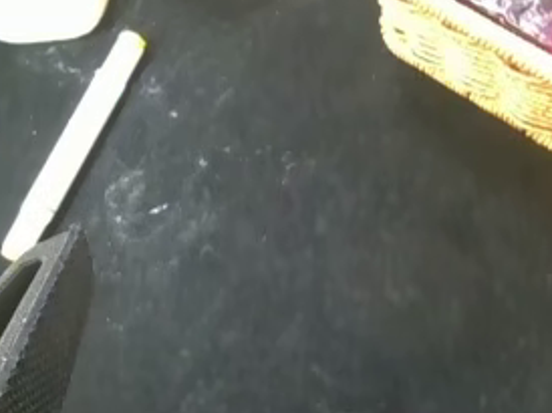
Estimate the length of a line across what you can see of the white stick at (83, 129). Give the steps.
Physical span ≈ 15.5 cm
Endpoints: (11, 258), (136, 35)
Apparent span = √((136 − 11)² + (258 − 35)²) = 256 px
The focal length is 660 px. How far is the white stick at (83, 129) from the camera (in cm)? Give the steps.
Distance from the camera = focal length × physical span ÷ apparent span = 660 × 15.5 ÷ 256 = 40.0 cm
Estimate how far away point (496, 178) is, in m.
0.303
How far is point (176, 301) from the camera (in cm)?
35.0
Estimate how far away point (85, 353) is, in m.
0.362
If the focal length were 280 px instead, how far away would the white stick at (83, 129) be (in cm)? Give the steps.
Distance from the camera = focal length × physical span ÷ apparent span = 280 × 15.5 ÷ 256 = 17.0 cm
